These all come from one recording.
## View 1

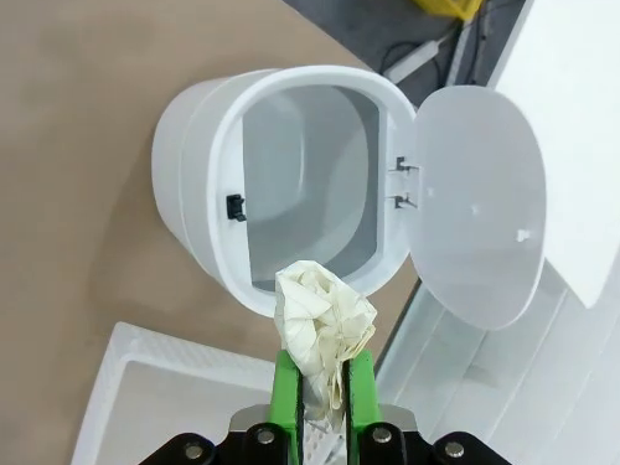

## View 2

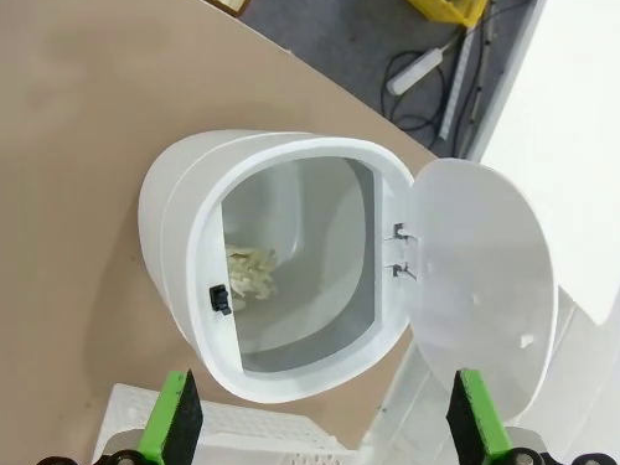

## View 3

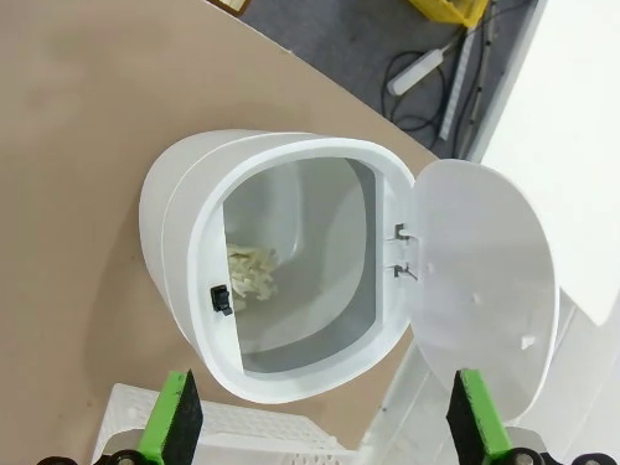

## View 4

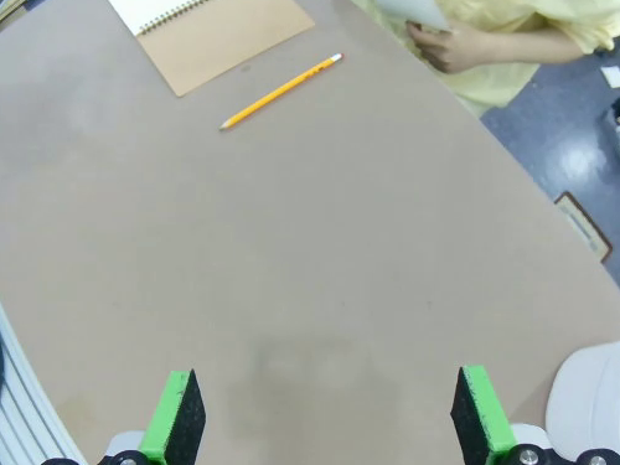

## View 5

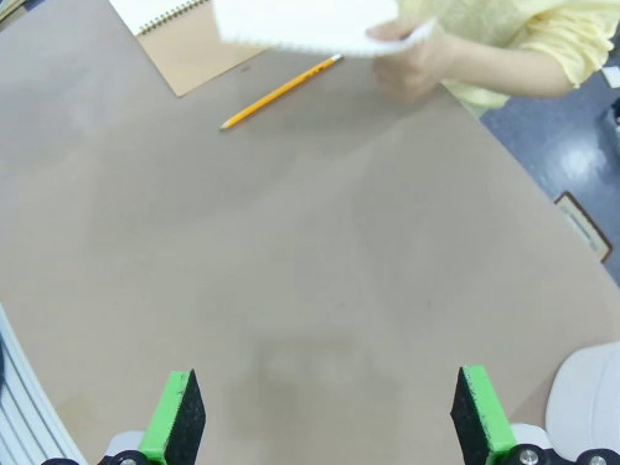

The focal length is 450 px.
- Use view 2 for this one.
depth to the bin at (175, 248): 7.6 in
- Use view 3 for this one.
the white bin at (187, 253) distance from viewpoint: 7.1 in
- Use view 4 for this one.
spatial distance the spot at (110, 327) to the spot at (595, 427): 19.0 in
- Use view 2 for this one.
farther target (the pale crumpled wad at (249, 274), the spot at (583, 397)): the spot at (583, 397)
